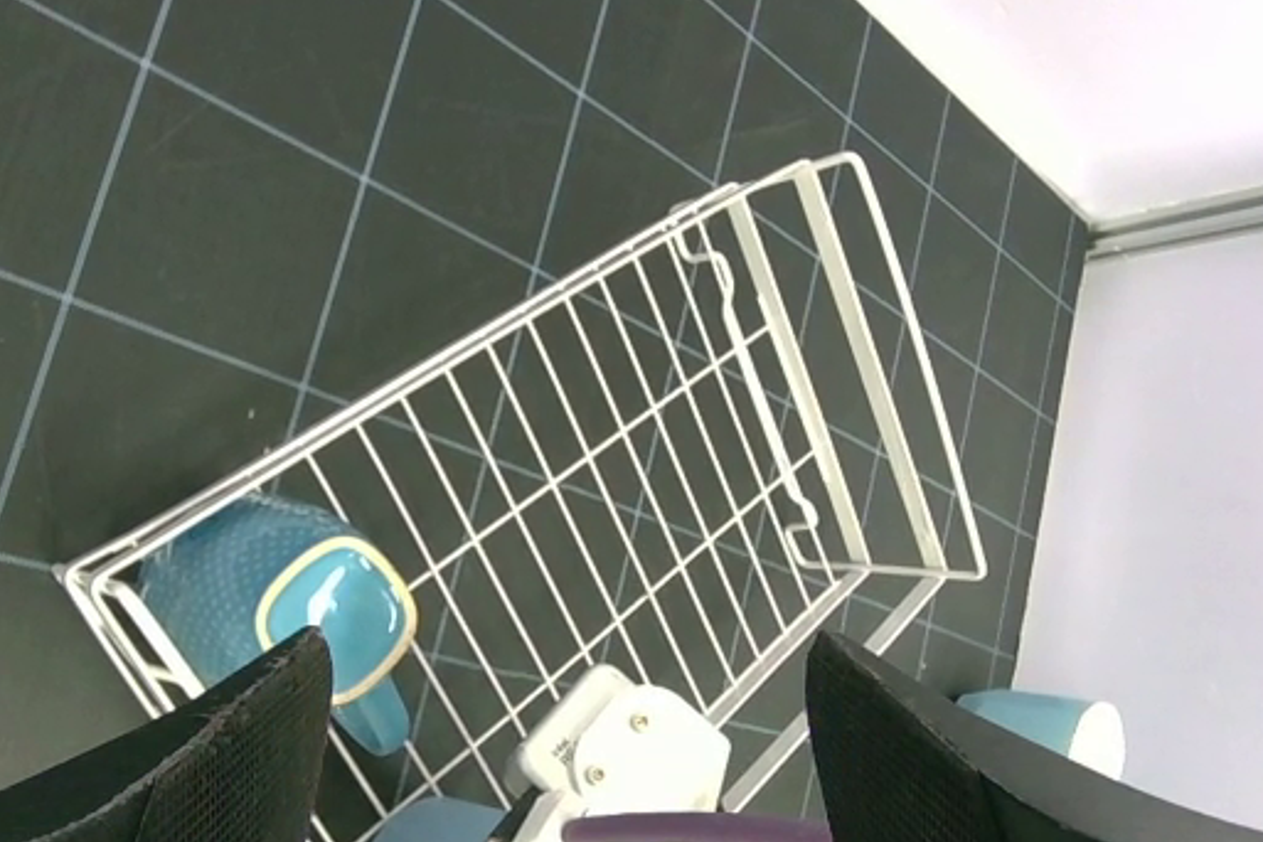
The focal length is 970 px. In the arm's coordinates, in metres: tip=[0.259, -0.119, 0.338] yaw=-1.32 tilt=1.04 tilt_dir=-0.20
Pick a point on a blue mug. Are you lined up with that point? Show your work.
Blue mug: pixel (272, 567)
Spot straight below the gripper: (177, 602)
Error right in the image ≈ 0.019 m
Error up in the image ≈ 0.012 m
Image right, in the arm's axes = (cos(yaw), sin(yaw)) = (cos(-1.32), sin(-1.32)) = (0.248, -0.969)
Image up, in the arm's axes = (-sin(yaw), cos(yaw)) = (0.969, 0.248)
Move = error right · image right + error up · image up = 0.019 · (0.248, -0.969) + 0.012 · (0.969, 0.248) = (0.016, -0.015) m
New position = tip + move = (0.259, -0.119) + (0.016, -0.015) = (0.275, -0.134) m
Length of the move = √(0.016² + (-0.015)²) = 0.022 m
Lined up (within 0.02 m)? 0.022 ≥ 0.02, so no
